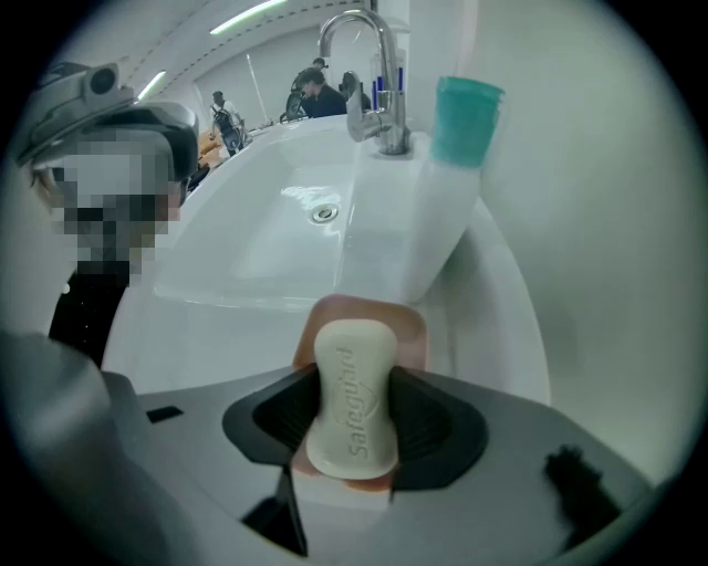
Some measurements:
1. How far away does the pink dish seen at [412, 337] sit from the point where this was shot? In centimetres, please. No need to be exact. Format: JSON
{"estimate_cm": 10}
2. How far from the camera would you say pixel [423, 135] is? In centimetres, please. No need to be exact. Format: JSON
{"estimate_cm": 20}
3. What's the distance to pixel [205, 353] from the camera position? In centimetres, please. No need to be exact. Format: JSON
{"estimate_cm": 11}
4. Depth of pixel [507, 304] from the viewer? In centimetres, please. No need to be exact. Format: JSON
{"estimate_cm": 7}
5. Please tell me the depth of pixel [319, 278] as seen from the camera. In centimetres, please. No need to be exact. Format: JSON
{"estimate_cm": 30}
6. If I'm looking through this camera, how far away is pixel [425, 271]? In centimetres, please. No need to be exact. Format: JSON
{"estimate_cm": 8}
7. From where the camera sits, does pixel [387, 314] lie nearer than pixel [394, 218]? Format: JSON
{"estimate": true}
